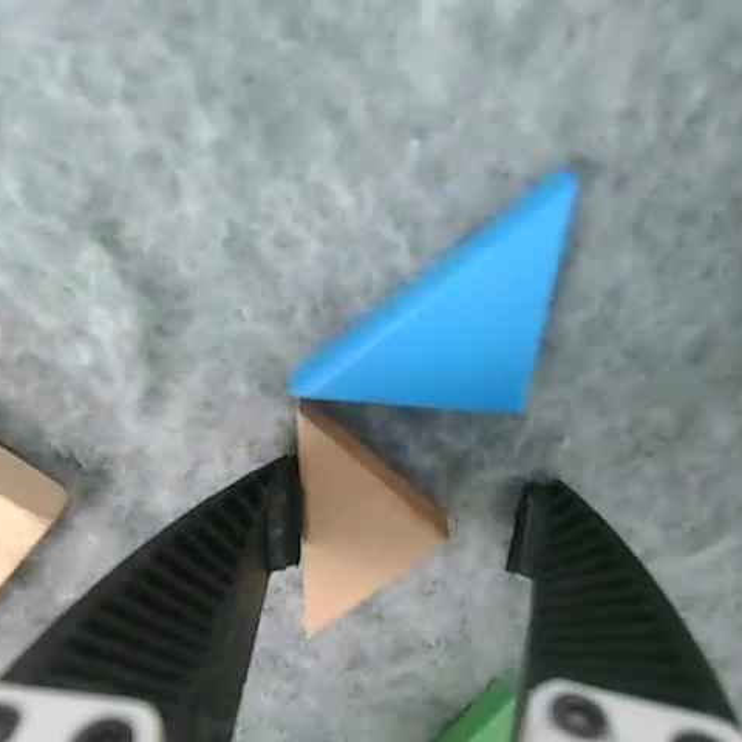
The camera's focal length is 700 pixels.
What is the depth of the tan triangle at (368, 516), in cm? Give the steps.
Physical span ≈ 2.5 cm
Edges: (301, 519), (445, 514)
Span in the image = √((445 − 301)² + (519 − 514)²) = 144 px
Depth = focal length × physical span / span in the image = 700 × 2.5 / 144 = 12.2 cm
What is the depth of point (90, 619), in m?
0.087
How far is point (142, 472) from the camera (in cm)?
12.1
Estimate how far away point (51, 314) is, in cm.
10.8
